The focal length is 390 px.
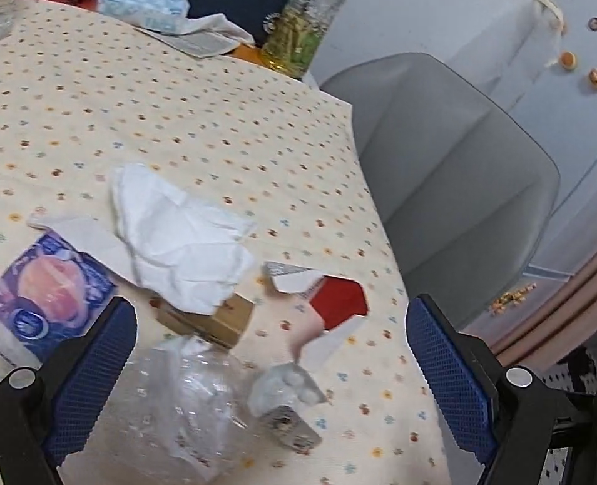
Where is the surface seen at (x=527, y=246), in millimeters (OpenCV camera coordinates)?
(333, 15, 489)

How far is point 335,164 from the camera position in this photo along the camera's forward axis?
0.451m

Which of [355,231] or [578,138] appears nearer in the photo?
[355,231]

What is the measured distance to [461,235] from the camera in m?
0.581

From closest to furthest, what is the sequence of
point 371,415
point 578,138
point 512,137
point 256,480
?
1. point 256,480
2. point 371,415
3. point 512,137
4. point 578,138

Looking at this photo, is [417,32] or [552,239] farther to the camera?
[417,32]

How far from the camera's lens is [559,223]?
87.8 cm

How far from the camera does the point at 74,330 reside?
16.3cm

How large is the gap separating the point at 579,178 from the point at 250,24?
2.975 ft

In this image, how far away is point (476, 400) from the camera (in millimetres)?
73

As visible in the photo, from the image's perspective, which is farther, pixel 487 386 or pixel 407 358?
pixel 407 358

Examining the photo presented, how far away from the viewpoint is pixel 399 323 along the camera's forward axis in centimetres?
31.5

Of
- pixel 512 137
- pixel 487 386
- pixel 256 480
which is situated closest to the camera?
pixel 487 386

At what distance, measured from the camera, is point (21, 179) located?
0.217m

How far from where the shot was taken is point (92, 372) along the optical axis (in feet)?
0.265

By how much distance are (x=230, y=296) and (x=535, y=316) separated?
1465mm

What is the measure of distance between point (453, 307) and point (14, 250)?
0.546m

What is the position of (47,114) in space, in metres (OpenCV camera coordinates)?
(-0.216, -0.105, 0.267)

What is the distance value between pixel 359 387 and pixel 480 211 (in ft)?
1.396

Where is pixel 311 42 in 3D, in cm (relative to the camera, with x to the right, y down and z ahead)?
(2.6, -32.1, 56.3)

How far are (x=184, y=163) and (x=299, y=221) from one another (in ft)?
0.369

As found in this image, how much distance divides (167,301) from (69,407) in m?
0.119

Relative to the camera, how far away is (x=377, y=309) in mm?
313
